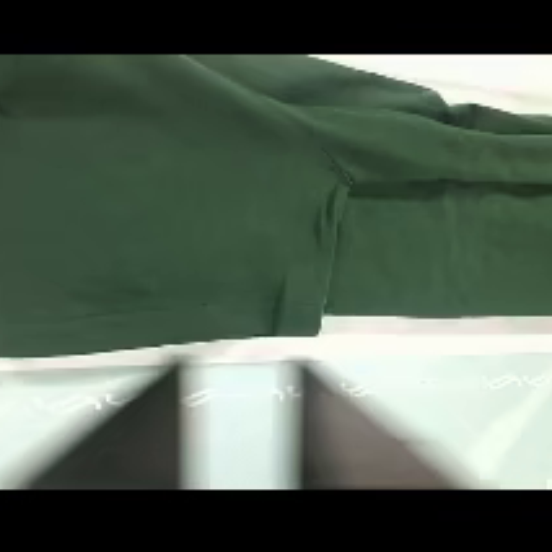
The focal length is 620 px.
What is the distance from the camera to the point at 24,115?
0.30m

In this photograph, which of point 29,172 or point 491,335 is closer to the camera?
point 29,172

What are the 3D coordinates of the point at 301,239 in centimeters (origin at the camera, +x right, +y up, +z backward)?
(1.4, 2.0, -34.5)

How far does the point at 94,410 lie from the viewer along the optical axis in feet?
1.04

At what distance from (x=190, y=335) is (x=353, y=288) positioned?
0.320 feet

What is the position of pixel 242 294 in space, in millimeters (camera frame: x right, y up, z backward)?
(-18, -10, -337)

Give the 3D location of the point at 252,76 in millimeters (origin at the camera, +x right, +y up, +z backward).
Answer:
(-13, 109, -340)

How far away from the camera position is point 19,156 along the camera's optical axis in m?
0.30

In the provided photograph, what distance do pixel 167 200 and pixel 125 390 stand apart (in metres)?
0.10

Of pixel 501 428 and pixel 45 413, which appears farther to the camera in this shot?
pixel 501 428

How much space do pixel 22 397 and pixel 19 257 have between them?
70 millimetres

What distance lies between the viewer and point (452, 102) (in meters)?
0.40

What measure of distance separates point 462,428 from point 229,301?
179 millimetres

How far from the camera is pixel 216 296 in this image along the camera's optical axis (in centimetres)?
33.3

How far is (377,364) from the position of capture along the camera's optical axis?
0.38 m

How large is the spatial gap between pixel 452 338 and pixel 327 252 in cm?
10.8

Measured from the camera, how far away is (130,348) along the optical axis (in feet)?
1.05

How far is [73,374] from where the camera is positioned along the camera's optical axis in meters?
0.31

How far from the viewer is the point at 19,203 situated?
0.976 ft

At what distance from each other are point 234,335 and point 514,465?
21.6 centimetres
